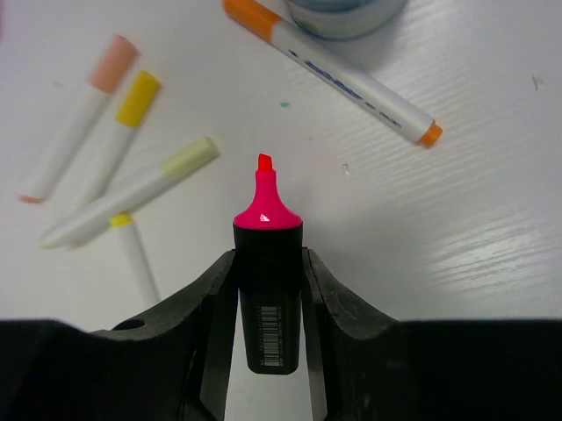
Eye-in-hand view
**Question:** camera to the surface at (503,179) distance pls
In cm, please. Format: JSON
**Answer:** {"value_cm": 16.6}

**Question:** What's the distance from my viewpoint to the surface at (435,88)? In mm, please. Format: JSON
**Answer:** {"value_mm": 165}

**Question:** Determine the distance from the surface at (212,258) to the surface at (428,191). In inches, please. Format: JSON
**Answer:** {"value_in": 5.0}

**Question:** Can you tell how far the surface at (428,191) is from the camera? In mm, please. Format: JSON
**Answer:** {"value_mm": 175}

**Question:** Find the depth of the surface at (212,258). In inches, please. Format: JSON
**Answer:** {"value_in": 8.3}

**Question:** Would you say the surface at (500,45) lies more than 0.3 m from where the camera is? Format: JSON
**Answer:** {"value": false}

